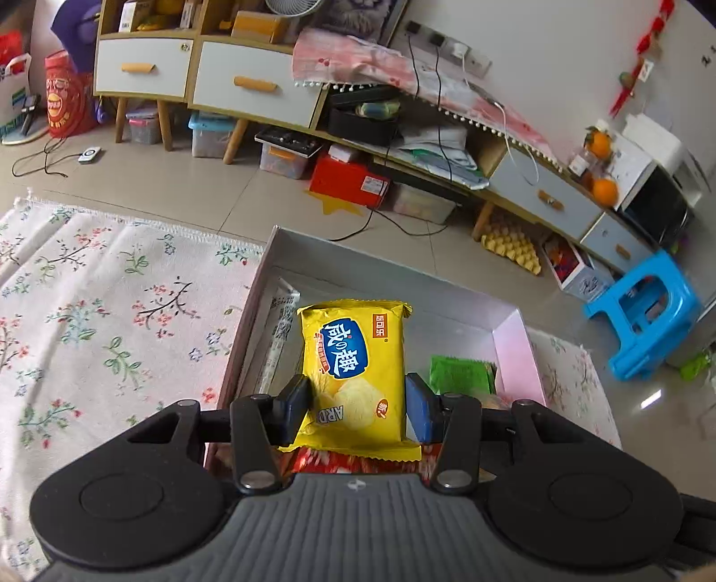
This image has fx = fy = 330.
Prompt: Locate a long low cabinet with one point. It may not be in the frame, in which case answer n/a.
Response: [251, 85]

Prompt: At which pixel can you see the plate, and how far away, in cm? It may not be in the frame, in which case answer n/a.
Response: n/a

Prompt: Give a pixel on a green packet, and its distance along the optical axis in cm. It may not be in the frame, in which case answer n/a.
Response: [461, 374], 22.7 centimetres

Prompt: Give the pixel coordinates of a yellow biscuit packet. It may not be in the frame, in which case answer n/a.
Response: [354, 372]

